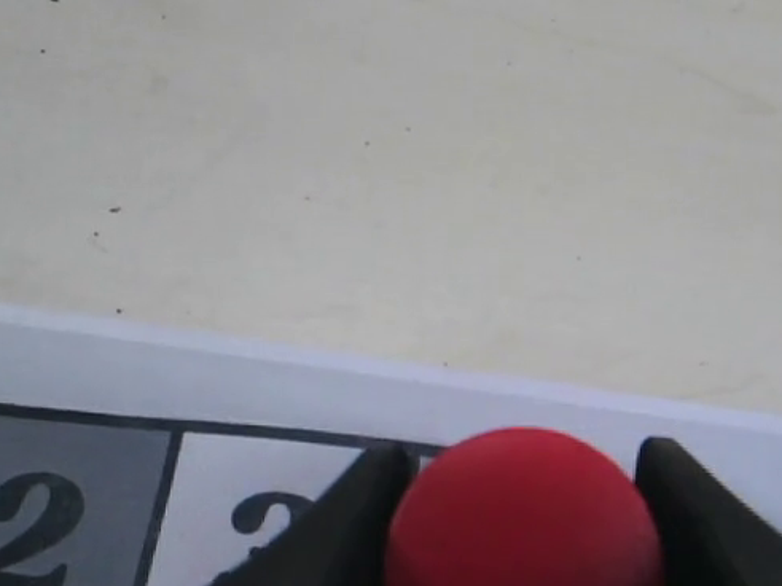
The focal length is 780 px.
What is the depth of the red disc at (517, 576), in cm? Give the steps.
True size: about 3.3 cm
Edges: (386, 576), (663, 576)
Size in pixels = 663 - 386 = 277 px
Depth = focal length * true size / size in pixels = 780 * 3.3 / 277 = 9.3 cm
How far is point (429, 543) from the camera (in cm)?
9.6
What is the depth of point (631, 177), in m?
0.155
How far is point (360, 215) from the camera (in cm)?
15.4
